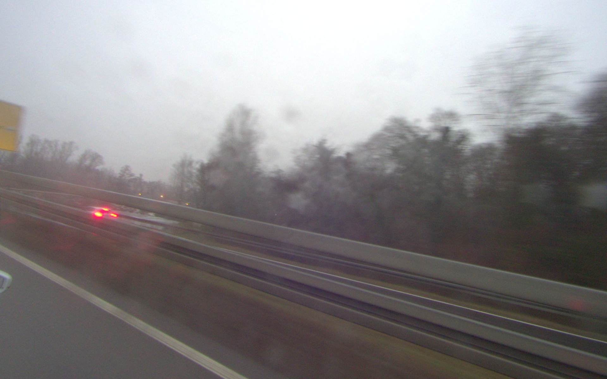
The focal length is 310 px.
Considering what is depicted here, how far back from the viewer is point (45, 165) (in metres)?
16.2

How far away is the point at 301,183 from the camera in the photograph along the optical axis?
39101 millimetres

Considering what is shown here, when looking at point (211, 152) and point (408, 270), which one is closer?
point (408, 270)

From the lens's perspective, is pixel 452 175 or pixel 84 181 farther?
pixel 452 175

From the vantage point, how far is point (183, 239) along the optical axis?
28.3 meters

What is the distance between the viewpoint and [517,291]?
53.2ft

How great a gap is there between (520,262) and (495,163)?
12.3m

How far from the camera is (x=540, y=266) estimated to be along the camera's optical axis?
20.0 metres

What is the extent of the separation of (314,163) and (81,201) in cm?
5489

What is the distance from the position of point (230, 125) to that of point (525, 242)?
1639 inches

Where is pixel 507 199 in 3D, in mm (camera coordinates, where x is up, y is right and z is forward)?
(-109, 16728, 25800)

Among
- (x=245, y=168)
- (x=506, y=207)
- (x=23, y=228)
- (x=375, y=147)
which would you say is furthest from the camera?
(x=375, y=147)

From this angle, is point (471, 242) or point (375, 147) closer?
point (471, 242)

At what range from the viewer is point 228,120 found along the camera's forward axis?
4982 cm

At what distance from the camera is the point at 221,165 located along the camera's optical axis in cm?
4899

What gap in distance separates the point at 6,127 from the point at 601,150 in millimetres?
30445

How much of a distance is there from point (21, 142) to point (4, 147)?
2.28 ft

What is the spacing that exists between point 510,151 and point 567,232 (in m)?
10.8

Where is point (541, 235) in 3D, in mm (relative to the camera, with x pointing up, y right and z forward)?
(-2249, 14621, 19311)

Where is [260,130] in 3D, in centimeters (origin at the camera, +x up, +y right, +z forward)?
(1051, -727, 5063)

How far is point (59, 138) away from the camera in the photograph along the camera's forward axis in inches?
646

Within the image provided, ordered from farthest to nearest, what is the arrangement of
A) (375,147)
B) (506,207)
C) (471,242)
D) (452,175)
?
(375,147) → (452,175) → (506,207) → (471,242)

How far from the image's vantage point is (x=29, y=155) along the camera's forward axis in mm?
15706
